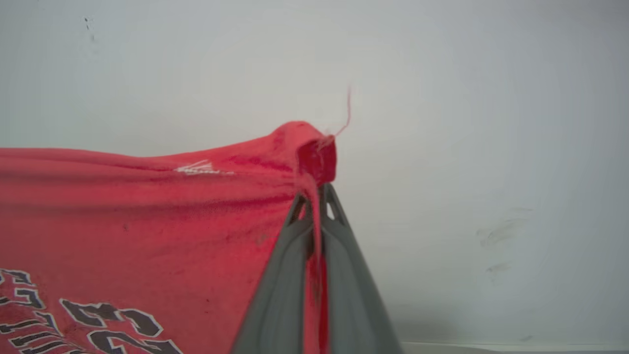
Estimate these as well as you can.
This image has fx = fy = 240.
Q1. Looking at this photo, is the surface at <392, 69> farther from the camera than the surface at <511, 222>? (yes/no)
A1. no

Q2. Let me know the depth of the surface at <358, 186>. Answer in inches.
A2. around 17 inches

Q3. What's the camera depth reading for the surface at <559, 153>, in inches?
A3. around 15 inches

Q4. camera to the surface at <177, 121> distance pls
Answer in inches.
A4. around 16 inches

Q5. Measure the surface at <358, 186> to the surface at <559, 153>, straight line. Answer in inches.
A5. around 13 inches

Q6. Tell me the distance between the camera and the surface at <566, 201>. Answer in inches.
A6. around 16 inches

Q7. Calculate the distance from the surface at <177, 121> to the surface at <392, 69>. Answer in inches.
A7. around 14 inches

